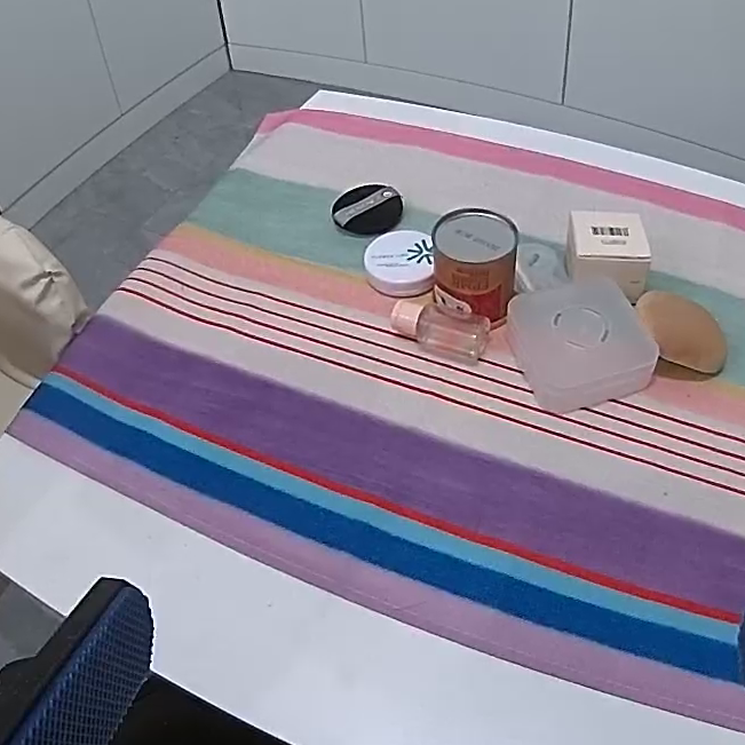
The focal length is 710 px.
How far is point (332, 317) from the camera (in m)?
0.479
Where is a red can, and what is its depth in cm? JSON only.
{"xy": [478, 246], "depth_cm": 43.4}
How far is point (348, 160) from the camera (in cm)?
59.6
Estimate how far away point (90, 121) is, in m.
1.337
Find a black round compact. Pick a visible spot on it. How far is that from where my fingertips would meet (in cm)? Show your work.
Where the fingertips would meet: pixel (446, 583), depth ≈ 12.9 cm
Black round compact: pixel (364, 211), depth ≈ 52.7 cm
Ahead = object depth - fingertip depth = 52.7 - 12.9 = 39.8 cm
Right of the fingertips ≈ -6.0 cm
Down from the fingertips ≈ -17.2 cm
Distance = √(ahead² + right² + down²) = √(39.8² + (-6.0)² + (-17.2)²) = 43.8 cm
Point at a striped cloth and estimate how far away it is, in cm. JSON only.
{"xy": [243, 391], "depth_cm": 44.1}
